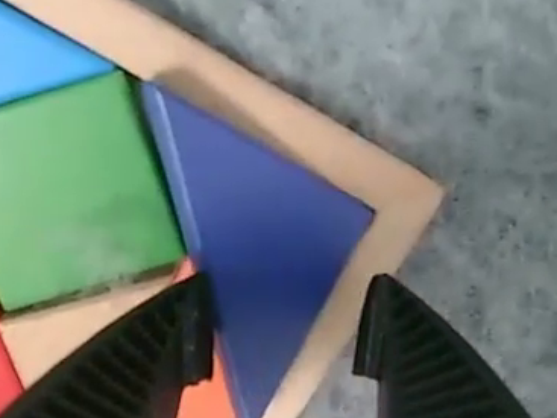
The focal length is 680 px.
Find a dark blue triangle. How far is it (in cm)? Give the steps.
Position in the image: (272, 233)
Endpoints: (193, 259), (367, 207)
Apparent span = √((367 − 193)² + (259 − 207)²) = 182 px
Physical span ≈ 3.3 cm
Depth = focal length × physical span / apparent span = 680 × 3.3 / 182 = 12.3 cm
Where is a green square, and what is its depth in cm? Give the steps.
Position in the image: (52, 174)
Endpoints: (27, 99), (85, 289)
Apparent span = √((85 − 27)² + (289 − 99)²) = 199 px
Physical span ≈ 3.5 cm
Depth = focal length × physical span / apparent span = 680 × 3.5 / 199 = 12.0 cm
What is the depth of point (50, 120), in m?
0.12
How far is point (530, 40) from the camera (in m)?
0.13
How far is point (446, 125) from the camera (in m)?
0.13
